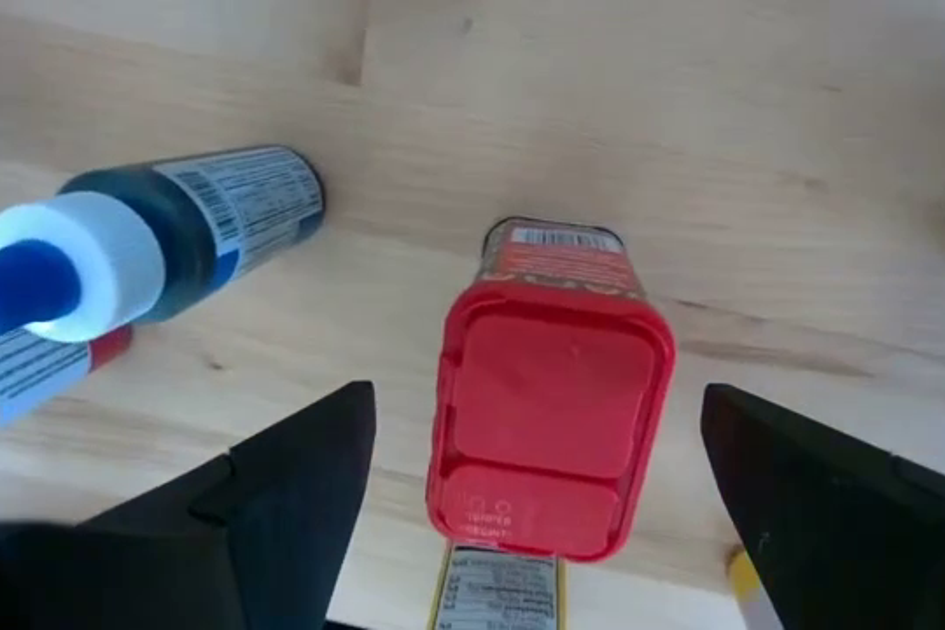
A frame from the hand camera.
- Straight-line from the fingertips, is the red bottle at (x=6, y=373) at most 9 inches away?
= yep
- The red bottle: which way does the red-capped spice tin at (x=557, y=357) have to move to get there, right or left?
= left
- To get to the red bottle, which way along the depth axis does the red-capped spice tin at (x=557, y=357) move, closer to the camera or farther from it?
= farther
